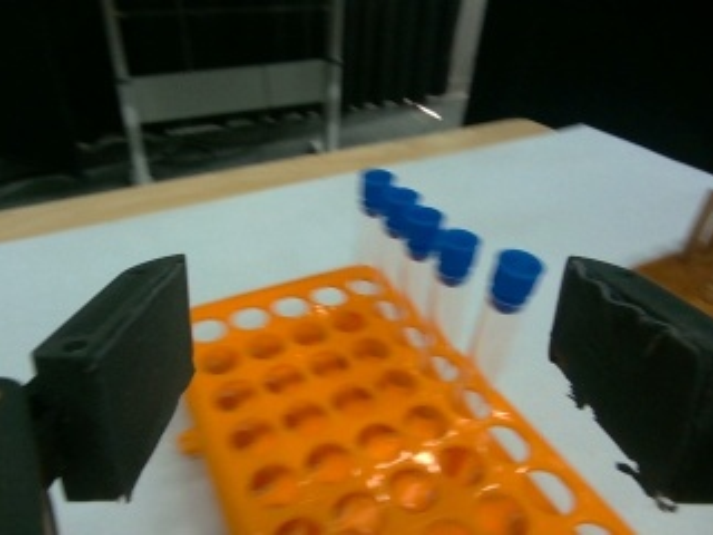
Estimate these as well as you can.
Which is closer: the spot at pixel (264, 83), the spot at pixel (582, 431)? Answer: the spot at pixel (582, 431)
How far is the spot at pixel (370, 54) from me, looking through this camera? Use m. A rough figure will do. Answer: about 2.4 meters
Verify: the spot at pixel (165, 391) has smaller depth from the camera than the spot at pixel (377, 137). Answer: yes
